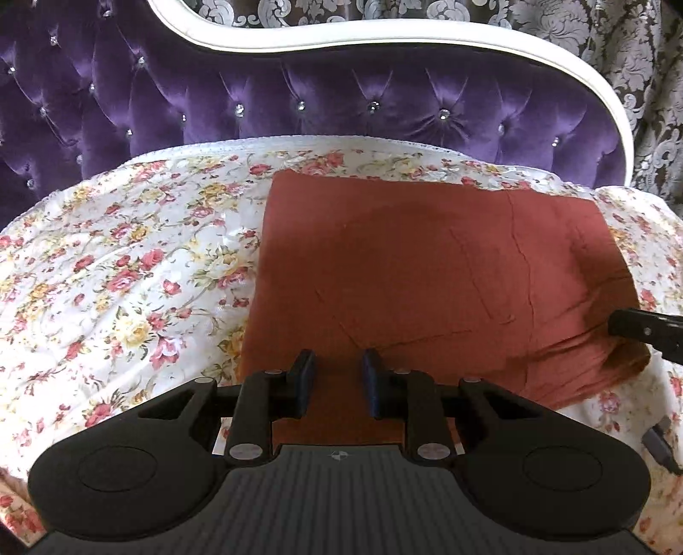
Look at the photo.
Q: The tufted purple headboard seen at (341,98) is further than the rust-red pants seen at (427,273) by how much in inches? No need to be exact. Digits only.
A: 7
Q: The spot at pixel (83,184) is further than the floral sheet seen at (127,278) by how much in inches? No need to be exact. Digits only.
A: 5
Q: The spot at pixel (556,136) is further than the spot at pixel (507,335) by how much in inches? No need to be exact. Digits only.
A: 8
Q: The spot at pixel (440,127) is further than the spot at pixel (103,232) by how much in inches? No need to be exact. Digits only.
A: 4
Q: The spot at pixel (77,169) is further than the spot at pixel (334,375) by how much in inches? No need to be exact. Digits only.
A: 9
